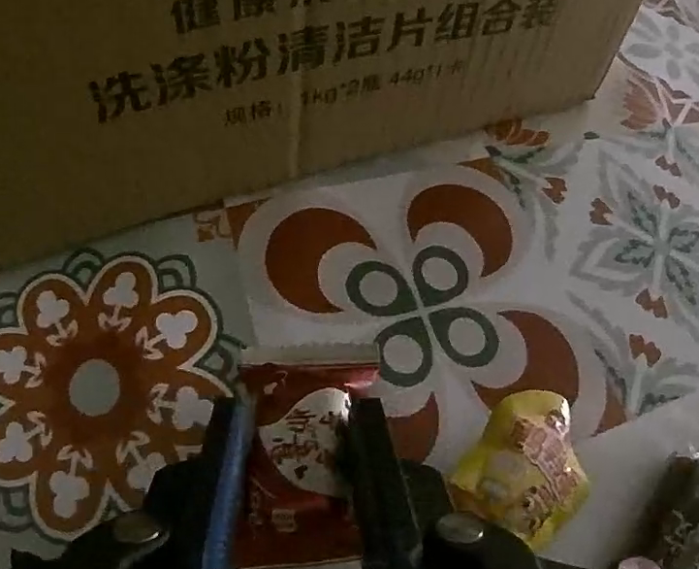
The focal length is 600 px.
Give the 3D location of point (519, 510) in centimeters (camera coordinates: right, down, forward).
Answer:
(3.8, 4.9, 12.1)

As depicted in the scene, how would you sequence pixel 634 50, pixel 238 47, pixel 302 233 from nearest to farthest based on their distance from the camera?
pixel 238 47 < pixel 302 233 < pixel 634 50

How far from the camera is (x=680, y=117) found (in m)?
0.221

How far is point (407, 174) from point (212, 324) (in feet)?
0.258

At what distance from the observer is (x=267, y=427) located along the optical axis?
121 millimetres

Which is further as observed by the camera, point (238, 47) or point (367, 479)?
point (238, 47)

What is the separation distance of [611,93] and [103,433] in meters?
0.222

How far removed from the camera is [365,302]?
0.164 metres

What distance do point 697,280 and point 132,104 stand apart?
0.180m

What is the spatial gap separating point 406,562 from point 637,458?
9.4 cm

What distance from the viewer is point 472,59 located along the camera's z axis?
6.44 inches

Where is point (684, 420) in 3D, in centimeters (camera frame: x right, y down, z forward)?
(9.8, 4.0, 15.1)

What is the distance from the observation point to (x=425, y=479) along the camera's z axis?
0.101m

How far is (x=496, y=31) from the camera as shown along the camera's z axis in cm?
15.7

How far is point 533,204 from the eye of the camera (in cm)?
18.7

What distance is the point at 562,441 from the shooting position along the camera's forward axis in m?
0.131

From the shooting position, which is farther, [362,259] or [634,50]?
[634,50]

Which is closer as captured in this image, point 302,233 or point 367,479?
point 367,479

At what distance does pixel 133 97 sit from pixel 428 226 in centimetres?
9.4

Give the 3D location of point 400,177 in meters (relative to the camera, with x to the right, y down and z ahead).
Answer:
(0.017, -0.034, 0.188)

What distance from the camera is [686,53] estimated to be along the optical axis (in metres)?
0.249

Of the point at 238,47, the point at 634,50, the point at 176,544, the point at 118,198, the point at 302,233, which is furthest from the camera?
the point at 634,50
